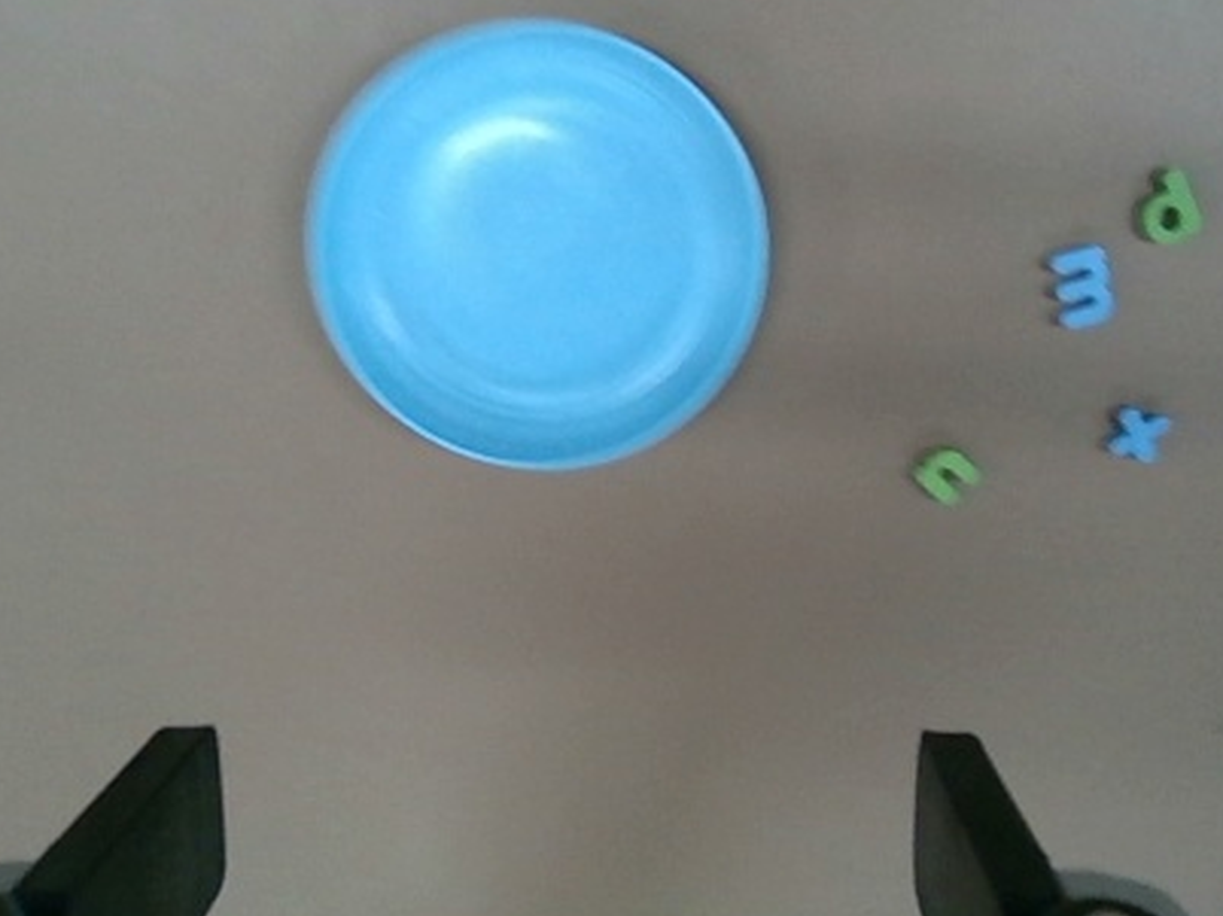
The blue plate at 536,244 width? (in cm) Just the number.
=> 20.2
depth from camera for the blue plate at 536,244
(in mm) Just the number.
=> 540
